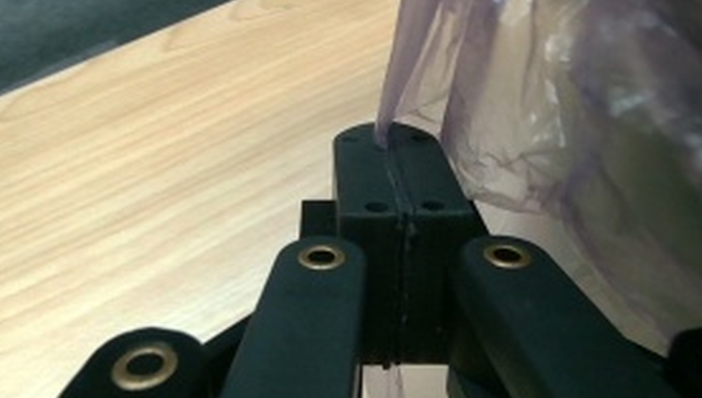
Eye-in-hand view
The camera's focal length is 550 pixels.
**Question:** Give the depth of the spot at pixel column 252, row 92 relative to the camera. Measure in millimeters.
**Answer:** Looks like 277 mm.

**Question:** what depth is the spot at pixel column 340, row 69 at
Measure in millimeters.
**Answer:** Its depth is about 284 mm.

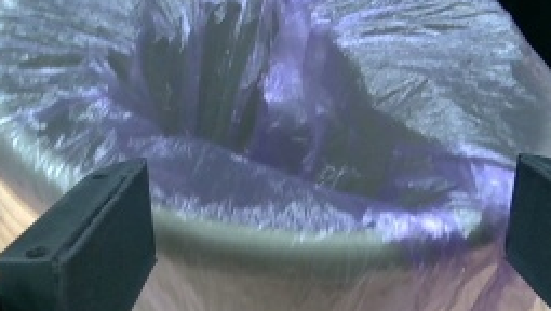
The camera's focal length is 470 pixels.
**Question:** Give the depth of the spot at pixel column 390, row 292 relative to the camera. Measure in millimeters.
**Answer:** Looks like 119 mm.

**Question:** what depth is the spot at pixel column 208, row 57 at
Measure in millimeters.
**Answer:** Its depth is about 250 mm.

